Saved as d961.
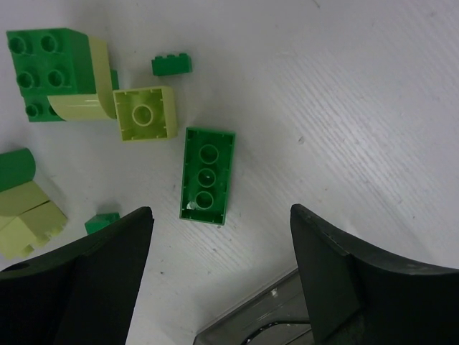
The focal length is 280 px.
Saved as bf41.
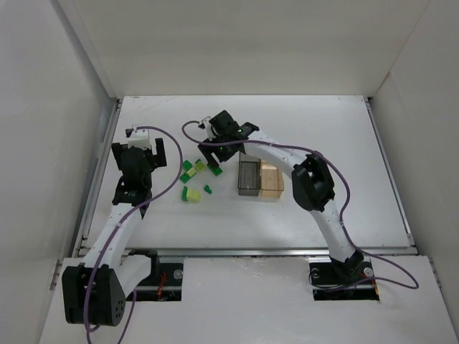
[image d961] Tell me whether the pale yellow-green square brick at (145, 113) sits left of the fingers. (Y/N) Y
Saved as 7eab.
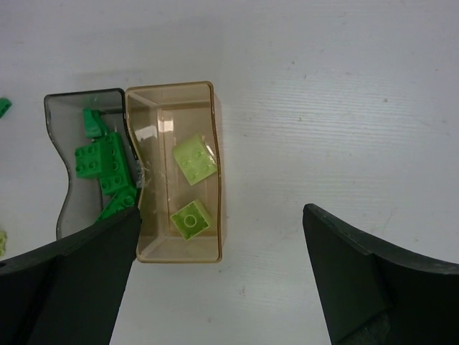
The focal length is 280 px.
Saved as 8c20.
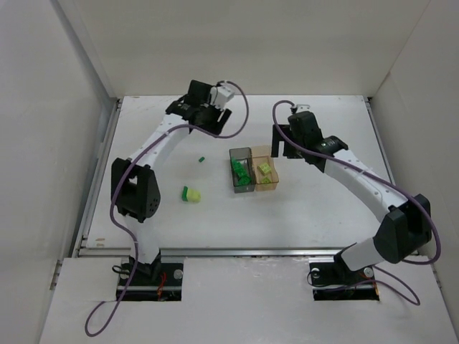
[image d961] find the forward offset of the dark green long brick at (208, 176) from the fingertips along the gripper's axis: 3.9cm
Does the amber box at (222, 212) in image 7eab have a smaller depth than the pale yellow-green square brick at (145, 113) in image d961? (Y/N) N
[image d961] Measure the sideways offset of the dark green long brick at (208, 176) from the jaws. left by 1.0cm
